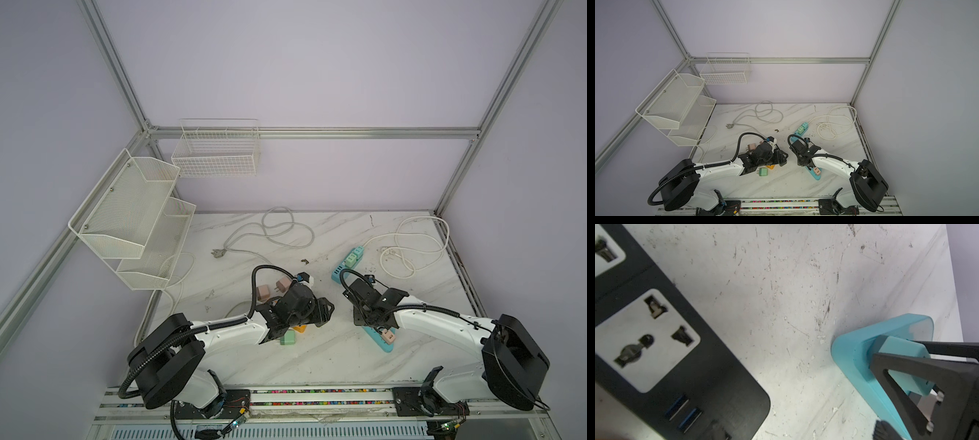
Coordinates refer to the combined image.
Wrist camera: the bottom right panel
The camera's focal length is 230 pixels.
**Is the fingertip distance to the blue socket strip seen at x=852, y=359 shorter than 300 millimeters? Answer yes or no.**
Yes.

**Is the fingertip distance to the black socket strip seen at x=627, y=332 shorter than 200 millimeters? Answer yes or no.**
Yes.

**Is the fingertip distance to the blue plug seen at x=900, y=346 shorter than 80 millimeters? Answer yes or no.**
No.

